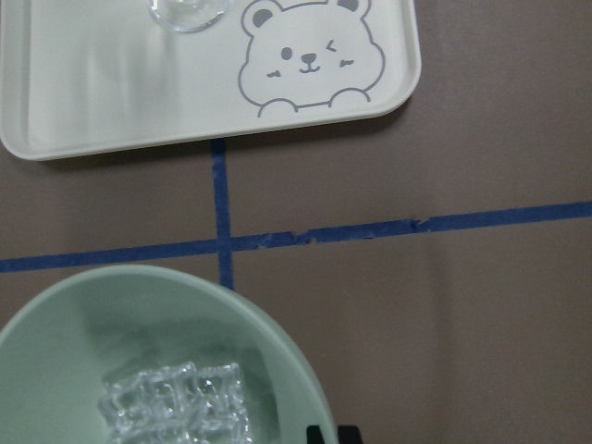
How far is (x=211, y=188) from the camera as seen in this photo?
0.299 m

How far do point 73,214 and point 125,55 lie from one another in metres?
0.122

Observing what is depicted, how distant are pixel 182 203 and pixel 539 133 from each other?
243 millimetres

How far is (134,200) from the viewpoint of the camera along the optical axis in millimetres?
304

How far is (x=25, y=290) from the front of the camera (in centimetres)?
30.5

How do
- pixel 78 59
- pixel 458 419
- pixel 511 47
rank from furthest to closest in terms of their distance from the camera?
pixel 78 59 → pixel 511 47 → pixel 458 419

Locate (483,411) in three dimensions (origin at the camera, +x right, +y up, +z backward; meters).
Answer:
(0.115, -0.118, -0.265)

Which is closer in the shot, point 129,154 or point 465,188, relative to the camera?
point 465,188

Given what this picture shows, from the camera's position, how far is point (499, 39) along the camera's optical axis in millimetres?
289

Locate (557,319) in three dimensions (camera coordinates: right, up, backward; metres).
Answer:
(0.162, -0.062, -0.266)

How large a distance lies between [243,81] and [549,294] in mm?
246

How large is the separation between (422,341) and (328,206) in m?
0.106

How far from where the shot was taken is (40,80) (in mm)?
322

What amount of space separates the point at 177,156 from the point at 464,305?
8.60 inches

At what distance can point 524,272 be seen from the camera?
27.0 centimetres

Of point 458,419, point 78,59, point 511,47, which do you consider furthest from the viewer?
point 78,59

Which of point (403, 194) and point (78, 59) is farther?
point (78, 59)

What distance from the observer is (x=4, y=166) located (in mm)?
318

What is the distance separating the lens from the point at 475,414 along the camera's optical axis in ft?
0.868

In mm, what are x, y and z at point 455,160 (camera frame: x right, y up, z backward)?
(105, 40, -282)

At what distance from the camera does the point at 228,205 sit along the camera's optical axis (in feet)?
0.970

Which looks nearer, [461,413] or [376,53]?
[461,413]

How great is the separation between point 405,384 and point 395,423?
0.081 ft
